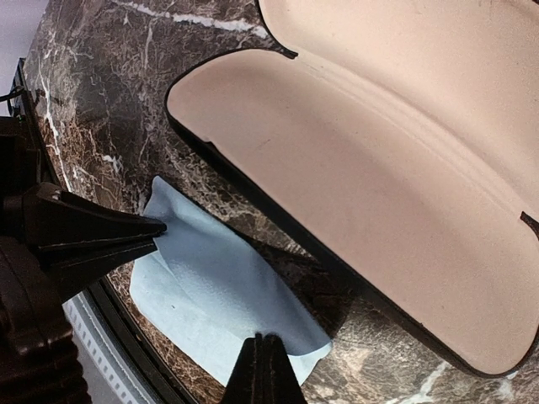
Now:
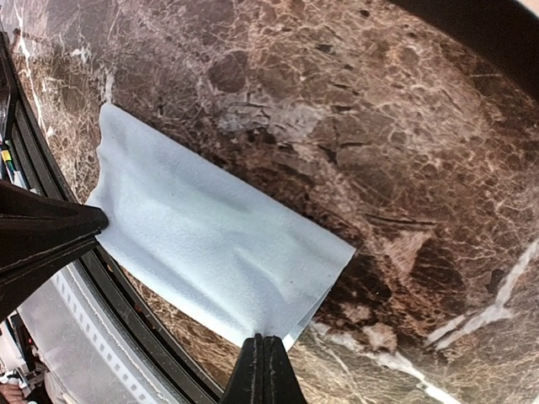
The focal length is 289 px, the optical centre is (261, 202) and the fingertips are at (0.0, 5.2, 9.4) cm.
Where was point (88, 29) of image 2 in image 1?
[118, 142]
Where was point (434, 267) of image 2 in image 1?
[375, 369]
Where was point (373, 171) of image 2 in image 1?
[336, 311]
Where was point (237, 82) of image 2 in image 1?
[248, 236]
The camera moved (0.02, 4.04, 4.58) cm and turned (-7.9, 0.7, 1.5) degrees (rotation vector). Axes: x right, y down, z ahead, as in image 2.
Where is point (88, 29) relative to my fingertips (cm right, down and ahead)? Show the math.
Same point in image 1: (118, 142)
Lens distortion: too large to triangulate
Depth ~ 13.4 cm
Right of the camera ~ -10.7 cm
Down from the camera ~ -10.7 cm
Offset = (right, down, depth) - fingertips = (-10.7, -10.7, 13.4) - (0.0, 5.2, 9.4) = (-10.7, -15.9, 4.0) cm
If I closed now, would that point be between the fingertips? no
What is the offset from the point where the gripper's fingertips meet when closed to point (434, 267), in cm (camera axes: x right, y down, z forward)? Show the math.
Same point in image 1: (375, 369)
Lens distortion: large, but it has little effect on this depth
With the camera's turn undone = (375, 369) rotated by (7.9, -0.7, -1.5) degrees = (367, 316)
Disparity in x = 367 - 434 = -67 px
Pixels from centre = 367 - 261 = 106 px
Depth = (focal length * move right - pixels from centre * move ahead) / disparity = (289 * 0.02 - 106 * 4.58) / (-67) = (5.78 - 485.48) / (-67) = -479.7 / (-67) = 7.2 cm
Right of the camera ~ 5.0 cm
Down from the camera ~ 1.9 cm
Offset = (right, down, depth) - fingertips = (5.0, 1.9, 7.2) - (0.0, 5.2, 9.4) = (5.0, -3.3, -2.2) cm
If I closed now, would that point be between the fingertips? no
